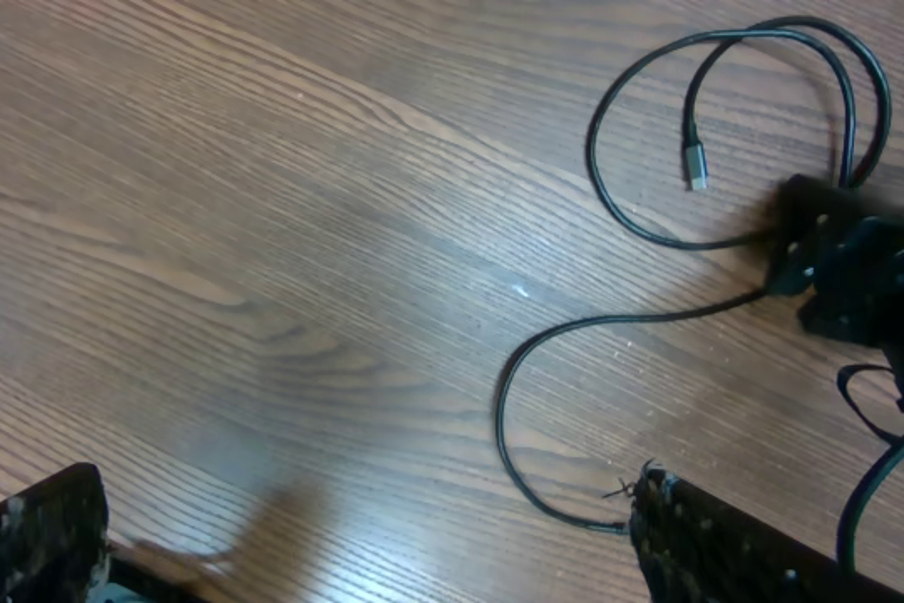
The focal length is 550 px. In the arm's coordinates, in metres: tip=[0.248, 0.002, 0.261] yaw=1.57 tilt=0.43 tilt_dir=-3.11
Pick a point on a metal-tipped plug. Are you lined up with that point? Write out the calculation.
Metal-tipped plug: at (693, 153)
Where the gripper would land: (376, 344)
Gap right in the image: about 0.203 m
Gap up in the image: about 0.126 m
Image right, in the arm's axes = (cos(yaw), sin(yaw)) = (cos(1.57), sin(1.57)) = (0.001, 1.000)
Image up, in the arm's axes = (-sin(yaw), cos(yaw)) = (-1.000, 0.001)
Move = gap right * image right + gap up * image up = 0.203 * (0.001, 1.000) + 0.126 * (-1.000, 0.001) = (-0.126, 0.203) m
Goal = tip + move = (0.248, 0.002) + (-0.126, 0.203) = (0.122, 0.205) m
Length of the move = sqrt((-0.126)^2 + 0.203^2) = 0.239 m
Lined up (within 0.02 m)? 0.239 >= 0.02, so no
